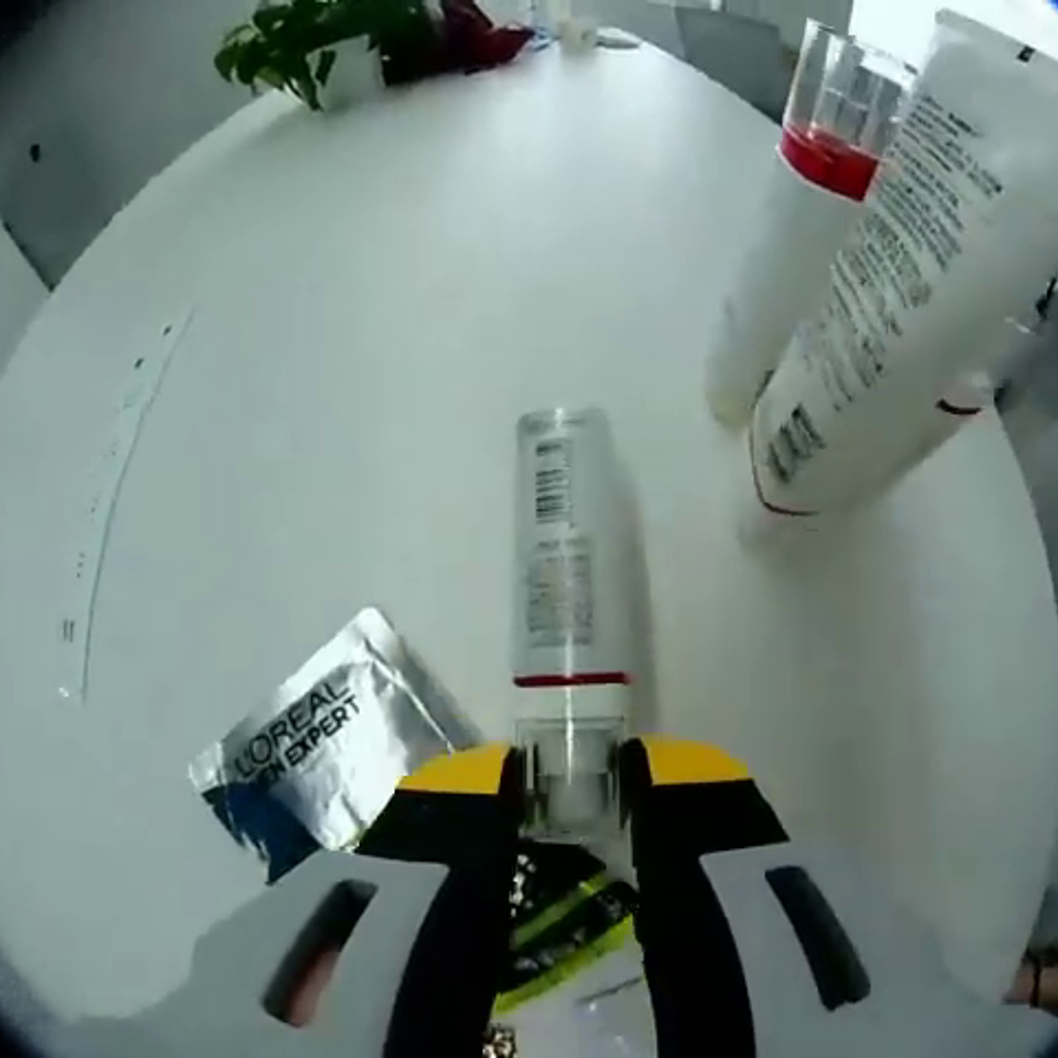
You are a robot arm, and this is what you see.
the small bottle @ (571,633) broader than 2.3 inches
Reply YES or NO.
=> NO
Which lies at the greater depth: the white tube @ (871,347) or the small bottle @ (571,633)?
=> the small bottle
